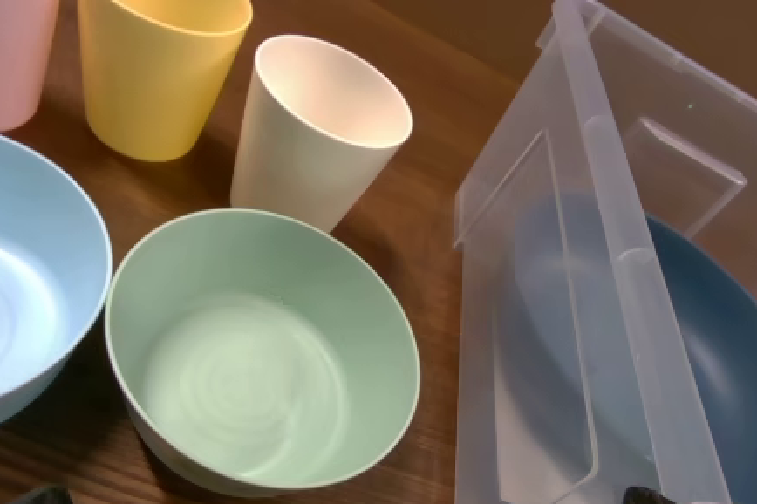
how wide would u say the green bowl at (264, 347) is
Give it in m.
The breadth of the green bowl at (264, 347) is about 0.114m.

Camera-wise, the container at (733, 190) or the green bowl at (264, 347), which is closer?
Of the container at (733, 190) and the green bowl at (264, 347), the camera is closer to the green bowl.

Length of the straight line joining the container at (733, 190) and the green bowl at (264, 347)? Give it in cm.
The distance of the container at (733, 190) from the green bowl at (264, 347) is about 33.7cm.

